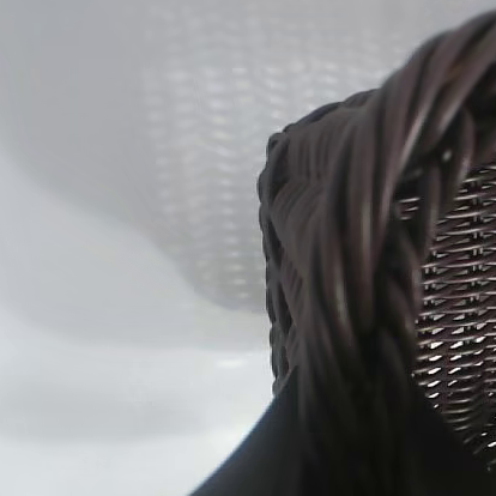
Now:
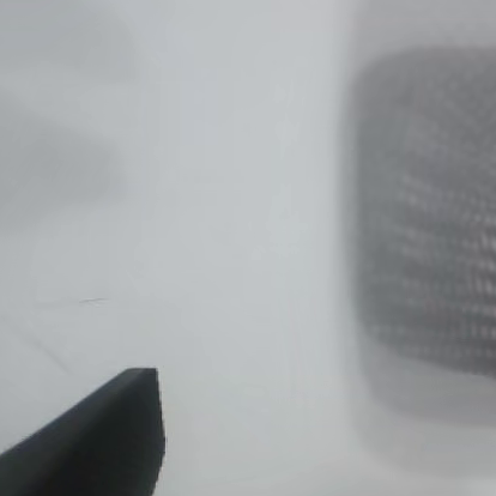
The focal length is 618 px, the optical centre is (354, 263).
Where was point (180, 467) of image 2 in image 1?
out of view
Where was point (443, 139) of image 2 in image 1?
out of view
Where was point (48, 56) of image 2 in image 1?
out of view
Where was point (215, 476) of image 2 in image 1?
out of view
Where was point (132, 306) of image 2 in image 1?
out of view
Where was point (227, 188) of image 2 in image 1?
out of view
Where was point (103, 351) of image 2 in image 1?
out of view
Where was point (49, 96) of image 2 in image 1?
out of view
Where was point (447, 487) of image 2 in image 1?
[167, 420]
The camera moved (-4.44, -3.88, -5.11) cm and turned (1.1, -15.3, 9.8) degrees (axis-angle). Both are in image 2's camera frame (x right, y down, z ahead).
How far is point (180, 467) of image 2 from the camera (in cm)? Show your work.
In image 1: out of view, so can't triangulate
Depth by eye ≈ 31.3 cm
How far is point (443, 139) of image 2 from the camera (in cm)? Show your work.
In image 1: out of view, so can't triangulate
Depth by eye ≈ 30.4 cm
